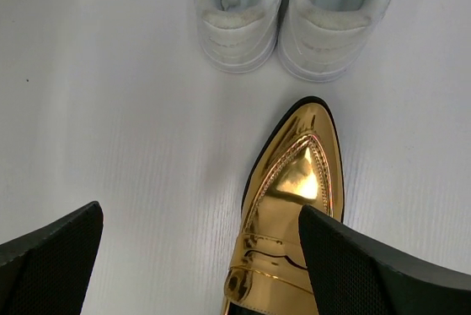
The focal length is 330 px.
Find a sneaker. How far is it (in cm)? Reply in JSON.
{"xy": [339, 2], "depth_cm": 28.5}
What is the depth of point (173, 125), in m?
0.34
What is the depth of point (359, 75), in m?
0.31
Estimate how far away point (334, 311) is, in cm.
10.7
